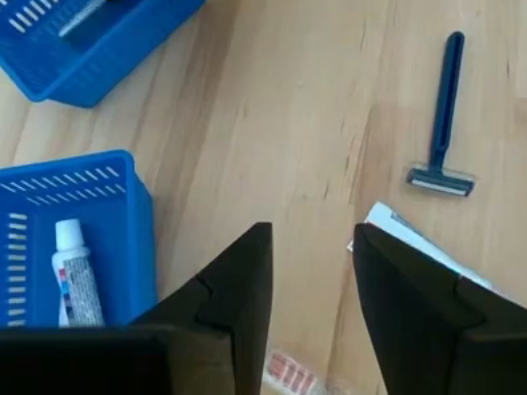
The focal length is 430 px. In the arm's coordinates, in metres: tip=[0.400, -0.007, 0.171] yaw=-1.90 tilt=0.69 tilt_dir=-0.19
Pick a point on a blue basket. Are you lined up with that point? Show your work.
Blue basket: at (19, 4)
Spot straight below the gripper: (323, 290)
Error right in the image ≈ -0.220 m
Error up in the image ≈ 0.206 m
Image right, in the arm's axes = (cos(yaw), sin(yaw)) = (cos(-1.90), sin(-1.90)) = (-0.323, -0.946)
Image up, in the arm's axes = (-sin(yaw), cos(yaw)) = (0.946, -0.323)
Move = error right × image right + error up × image up = -0.220 × (-0.323, -0.946) + 0.206 × (0.946, -0.323) = (0.266, 0.142) m
Target = tip + move = (0.400, -0.007) + (0.266, 0.142) = (0.666, 0.135) m
Length of the move = √(0.266² + 0.142²) = 0.302 m
Lined up (within 0.02 m)? 0.302 ≥ 0.02, so no
